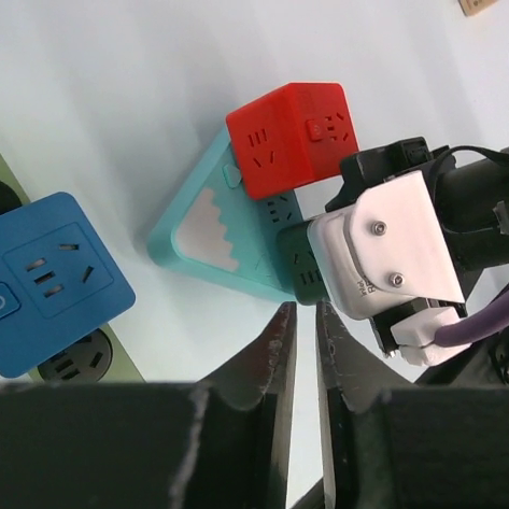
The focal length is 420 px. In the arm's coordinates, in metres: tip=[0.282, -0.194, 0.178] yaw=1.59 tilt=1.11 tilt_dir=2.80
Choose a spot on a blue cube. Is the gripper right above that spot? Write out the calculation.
Blue cube: at (42, 279)
Spot straight below the gripper: (161, 312)
Error right in the image ≈ -0.076 m
Error up in the image ≈ 0.013 m
Image right, in the arm's axes = (cos(yaw), sin(yaw)) = (cos(1.59), sin(1.59)) = (-0.019, 1.000)
Image up, in the arm's axes = (-sin(yaw), cos(yaw)) = (-1.000, -0.019)
Move = error right × image right + error up × image up = -0.076 × (-0.019, 1.000) + 0.013 × (-1.000, -0.019) = (-0.012, -0.076) m
Goal = tip + move = (0.282, -0.194) + (-0.012, -0.076) = (0.270, -0.270) m
Distance to move = √((-0.012)² + (-0.076)²) = 0.077 m
Lined up (within 0.02 m)? 0.077 ≥ 0.02, so no
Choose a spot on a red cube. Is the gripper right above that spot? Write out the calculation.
Red cube: at (290, 140)
Spot straight below the gripper: (161, 312)
Error right in the image ≈ 0.043 m
Error up in the image ≈ 0.099 m
Image right, in the arm's axes = (cos(yaw), sin(yaw)) = (cos(1.59), sin(1.59)) = (-0.019, 1.000)
Image up, in the arm's axes = (-sin(yaw), cos(yaw)) = (-1.000, -0.019)
Move = error right × image right + error up × image up = 0.043 × (-0.019, 1.000) + 0.099 × (-1.000, -0.019) = (-0.100, 0.041) m
Goal = tip + move = (0.282, -0.194) + (-0.100, 0.041) = (0.182, -0.153) m
Distance to move = √((-0.100)² + 0.041²) = 0.108 m
Lined up (within 0.02 m)? 0.108 ≥ 0.02, so no
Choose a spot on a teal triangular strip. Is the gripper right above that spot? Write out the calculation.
Teal triangular strip: at (214, 242)
Spot straight below the gripper: (161, 312)
Error right in the image ≈ 0.021 m
Error up in the image ≈ 0.045 m
Image right, in the arm's axes = (cos(yaw), sin(yaw)) = (cos(1.59), sin(1.59)) = (-0.019, 1.000)
Image up, in the arm's axes = (-sin(yaw), cos(yaw)) = (-1.000, -0.019)
Move = error right × image right + error up × image up = 0.021 × (-0.019, 1.000) + 0.045 × (-1.000, -0.019) = (-0.045, 0.020) m
Goal = tip + move = (0.282, -0.194) + (-0.045, 0.020) = (0.237, -0.174) m
Distance to move = √((-0.045)² + 0.020²) = 0.049 m
Lined up (within 0.02 m)? 0.049 ≥ 0.02, so no
